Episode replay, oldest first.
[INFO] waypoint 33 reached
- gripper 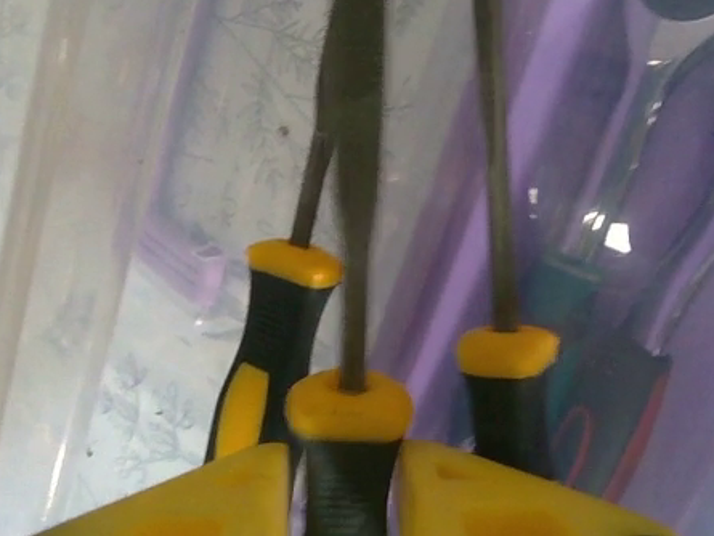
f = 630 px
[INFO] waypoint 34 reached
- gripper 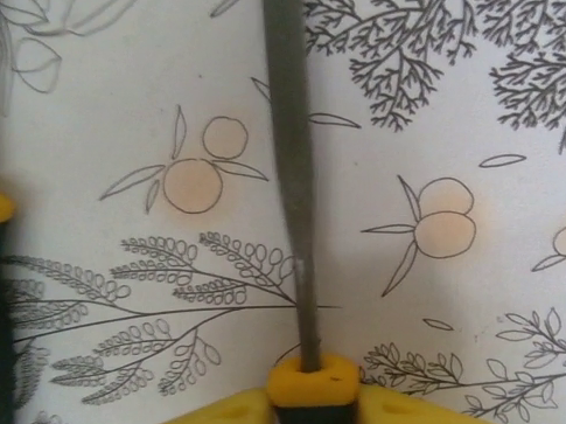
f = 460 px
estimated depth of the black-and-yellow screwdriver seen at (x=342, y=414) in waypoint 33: 3.3 in
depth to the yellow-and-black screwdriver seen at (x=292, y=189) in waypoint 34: 3.3 in
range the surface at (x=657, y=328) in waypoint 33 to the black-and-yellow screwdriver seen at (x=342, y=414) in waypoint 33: 4.2 in
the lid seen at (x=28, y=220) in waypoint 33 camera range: 10.5 in
